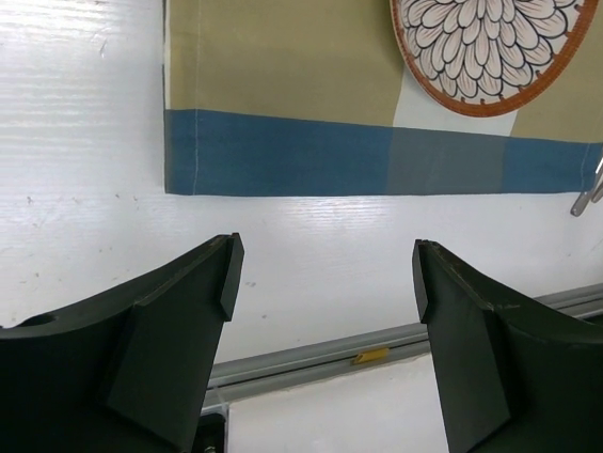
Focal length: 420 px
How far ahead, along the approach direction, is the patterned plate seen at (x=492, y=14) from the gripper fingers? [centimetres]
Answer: about 26.2 centimeters
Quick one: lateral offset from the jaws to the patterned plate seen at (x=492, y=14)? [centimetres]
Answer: right by 13.1 centimeters
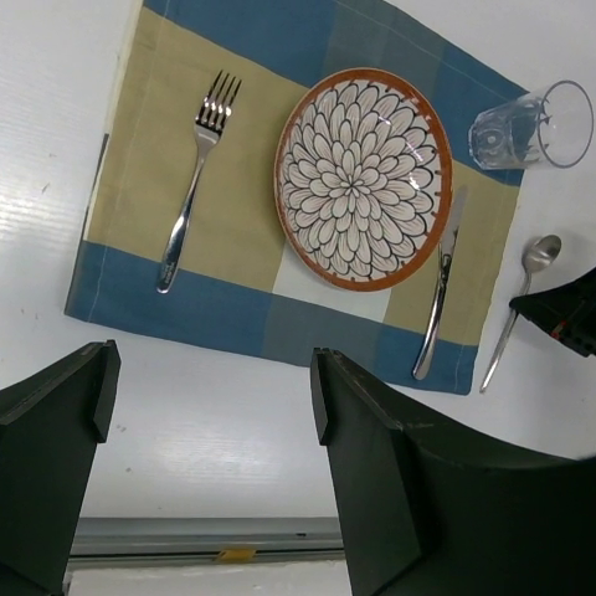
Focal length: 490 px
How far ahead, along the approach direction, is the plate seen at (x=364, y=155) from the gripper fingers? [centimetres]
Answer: about 33.8 centimeters
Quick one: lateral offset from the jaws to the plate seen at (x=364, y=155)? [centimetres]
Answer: right by 13.5 centimeters
